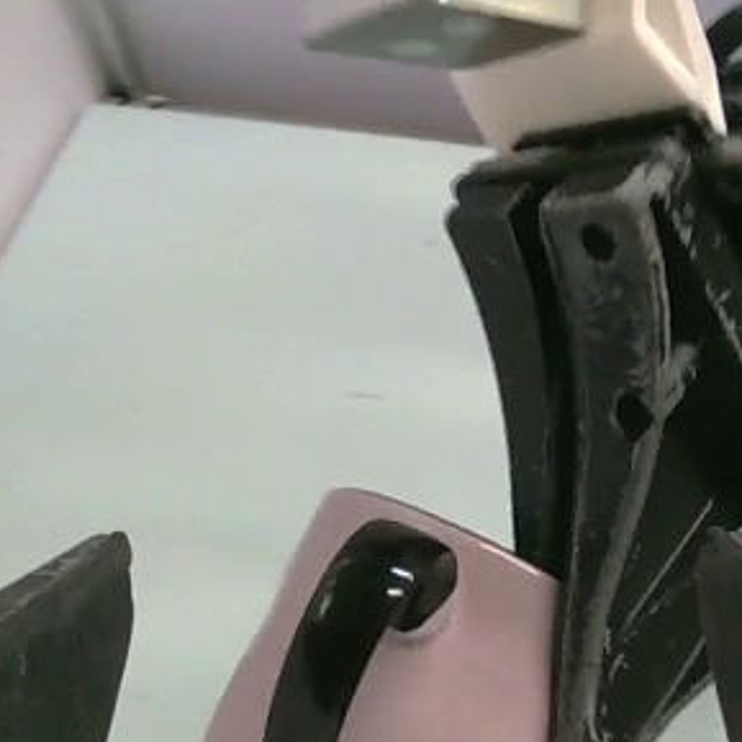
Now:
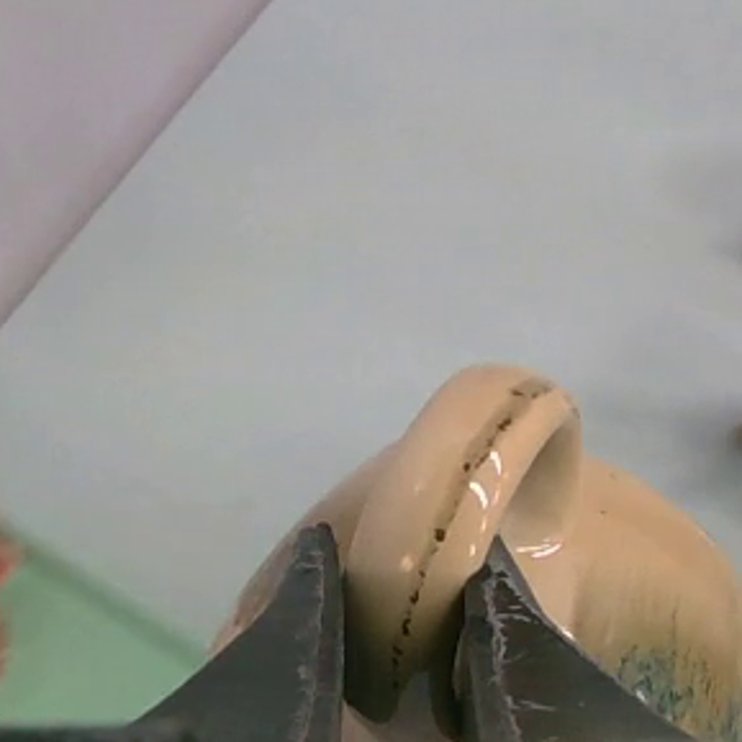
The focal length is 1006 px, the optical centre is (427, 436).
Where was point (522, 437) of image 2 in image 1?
moved
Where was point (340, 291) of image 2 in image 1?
hidden
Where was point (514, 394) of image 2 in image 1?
moved
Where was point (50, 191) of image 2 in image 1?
out of view
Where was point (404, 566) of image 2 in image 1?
moved
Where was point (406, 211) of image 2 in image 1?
[118, 514]
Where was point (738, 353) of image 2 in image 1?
hidden
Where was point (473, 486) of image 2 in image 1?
moved
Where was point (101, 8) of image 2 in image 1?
out of view
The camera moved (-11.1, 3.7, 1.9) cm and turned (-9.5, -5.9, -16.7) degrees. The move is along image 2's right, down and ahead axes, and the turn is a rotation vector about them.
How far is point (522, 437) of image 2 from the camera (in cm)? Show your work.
In image 1: it moved, so can't triangulate
Depth by eye ≈ 12.7 cm
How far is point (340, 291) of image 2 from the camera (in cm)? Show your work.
In image 1: hidden, so can't triangulate
Depth by eye ≈ 62.0 cm
